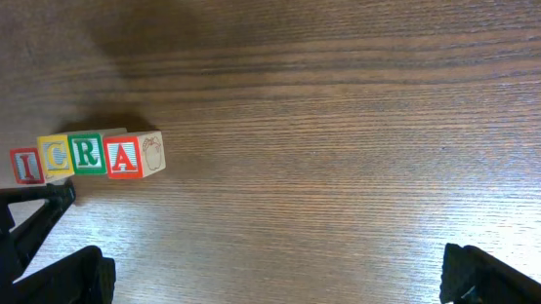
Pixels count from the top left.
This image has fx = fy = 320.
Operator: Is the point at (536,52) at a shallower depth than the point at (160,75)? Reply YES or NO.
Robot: YES
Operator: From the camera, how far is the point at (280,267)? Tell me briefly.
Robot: 9.6 inches, roughly.
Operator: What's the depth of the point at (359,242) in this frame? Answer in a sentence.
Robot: I'd say 8.9 inches.
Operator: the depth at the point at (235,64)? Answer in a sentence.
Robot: It's roughly 8.7 inches from the lens.
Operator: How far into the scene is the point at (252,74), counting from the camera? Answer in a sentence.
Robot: The point at (252,74) sits about 8.7 inches away.
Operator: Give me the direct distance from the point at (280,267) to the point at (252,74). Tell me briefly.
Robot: About 5.8 inches, straight-line.
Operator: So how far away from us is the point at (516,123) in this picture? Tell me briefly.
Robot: About 7.5 inches.
